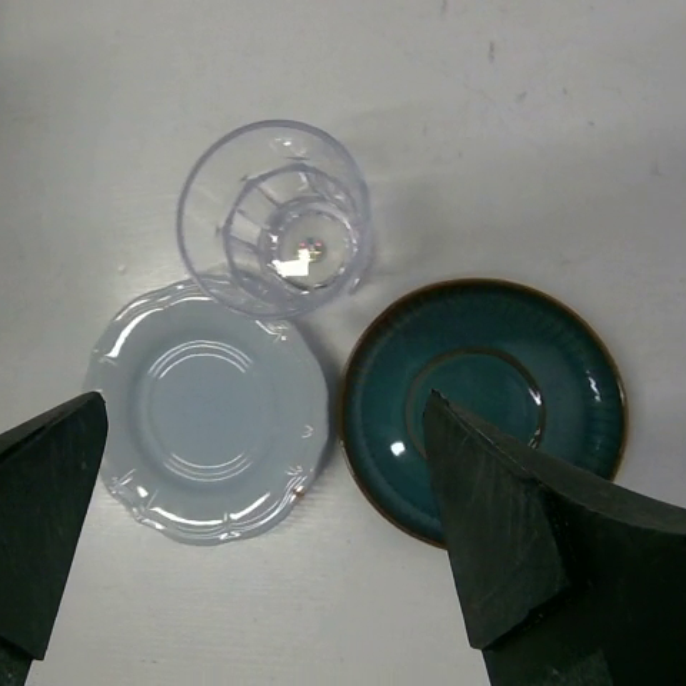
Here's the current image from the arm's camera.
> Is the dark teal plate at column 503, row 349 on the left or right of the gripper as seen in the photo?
For the dark teal plate at column 503, row 349, it's right.
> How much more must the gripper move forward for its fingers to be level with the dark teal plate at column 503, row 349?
10.0 cm.
